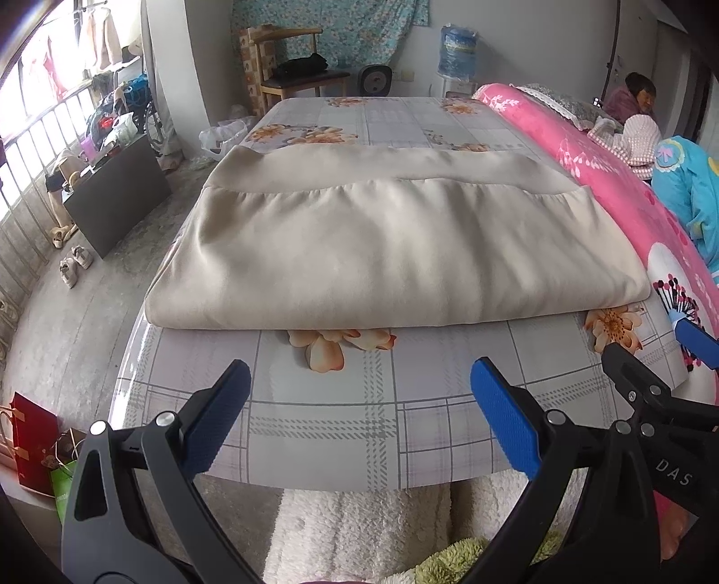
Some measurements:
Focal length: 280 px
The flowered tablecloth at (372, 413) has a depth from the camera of 0.176 m.
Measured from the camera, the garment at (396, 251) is 0.207 m away.
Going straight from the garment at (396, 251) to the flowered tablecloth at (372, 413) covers 0.119 m.
